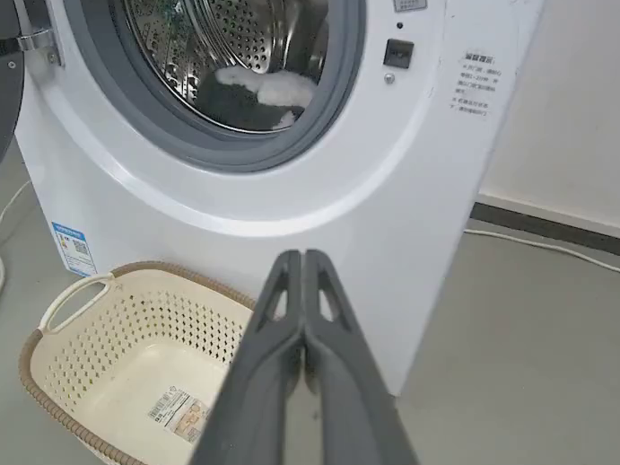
(1) Let me know the depth of point (x=434, y=169).
Solution: 408 mm.
(2) does point (x=252, y=205) sit closer to the lens than point (x=344, y=24) does
Solution: No.
(3) How far off is point (x=442, y=427) from whoever took this picture?
Solution: 631 mm.
(4) What's the distance from my viewpoint to point (x=464, y=108)?
Solution: 367 mm.
(5) Tell me the distance from the camera to point (x=127, y=250).
Solution: 663 mm.
(6) Quick one: depth of point (x=527, y=350)?
Solution: 751 mm.
